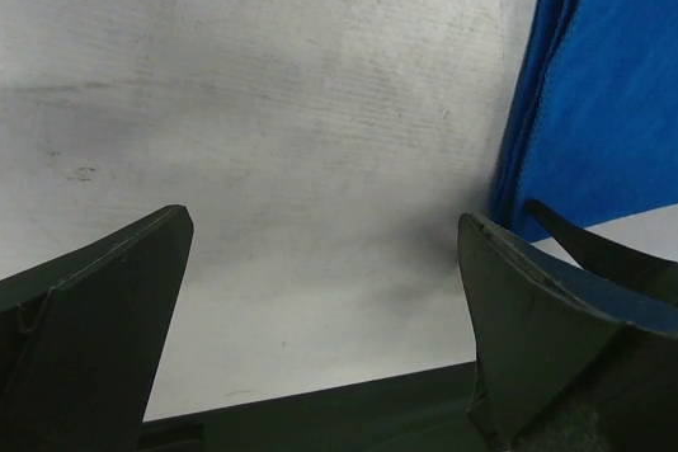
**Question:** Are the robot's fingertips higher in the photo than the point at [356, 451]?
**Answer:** Yes

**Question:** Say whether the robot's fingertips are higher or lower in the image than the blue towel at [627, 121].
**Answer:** Lower

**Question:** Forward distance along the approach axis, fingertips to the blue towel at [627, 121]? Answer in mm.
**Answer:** 134

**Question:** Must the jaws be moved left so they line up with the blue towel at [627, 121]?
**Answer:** No

